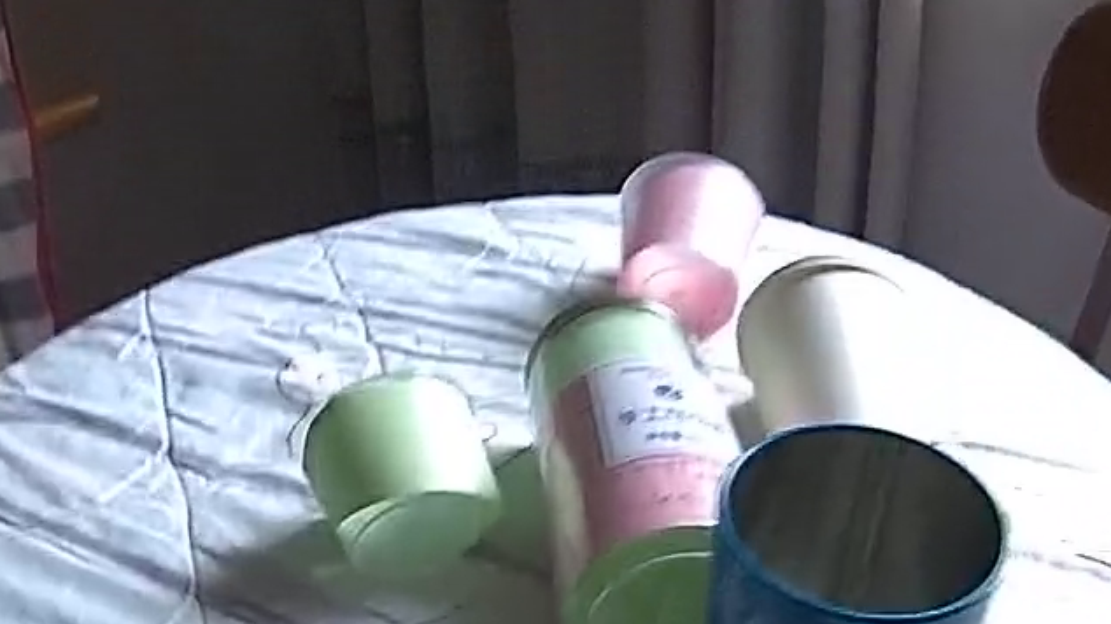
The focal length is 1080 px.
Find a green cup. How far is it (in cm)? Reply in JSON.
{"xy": [405, 472], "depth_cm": 34.0}
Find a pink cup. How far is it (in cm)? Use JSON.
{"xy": [686, 235], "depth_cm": 44.5}
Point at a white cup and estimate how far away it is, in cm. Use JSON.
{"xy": [817, 340], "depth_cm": 36.1}
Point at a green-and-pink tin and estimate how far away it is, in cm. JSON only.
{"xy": [633, 507], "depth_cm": 29.4}
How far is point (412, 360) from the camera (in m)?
0.472
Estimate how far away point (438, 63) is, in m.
1.254
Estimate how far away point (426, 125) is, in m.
1.360
